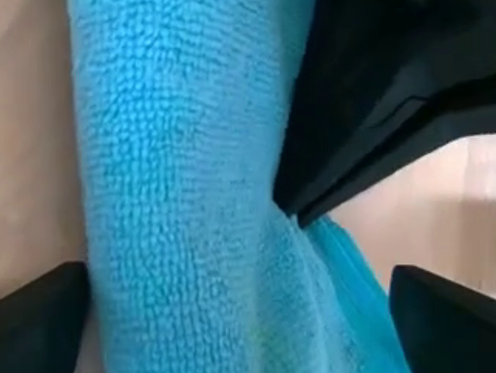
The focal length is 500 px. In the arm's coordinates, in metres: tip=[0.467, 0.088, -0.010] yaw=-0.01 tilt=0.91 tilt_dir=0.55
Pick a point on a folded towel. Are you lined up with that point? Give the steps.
Folded towel: at (197, 209)
Going straight down, the gripper lands at: (227, 291)
Gap right in the picture ≈ -0.012 m
Gap up in the picture ≈ 0.017 m
Picture right, in the arm's axes = (cos(yaw), sin(yaw)) = (cos(-0.01), sin(-0.01)) = (1.000, -0.010)
Picture up, in the arm's axes = (-sin(yaw), cos(yaw)) = (0.010, 1.000)
Move = gap right · picture right + gap up · picture up = -0.012 · (1.000, -0.010) + 0.017 · (0.010, 1.000) = (-0.012, 0.017) m
Target = tip + move = (0.467, 0.088) + (-0.012, 0.017) = (0.455, 0.105) m
Distance to move = √((-0.012)² + 0.017²) = 0.021 m
Lined up (within 0.02 m)? 0.021 ≥ 0.02, so no
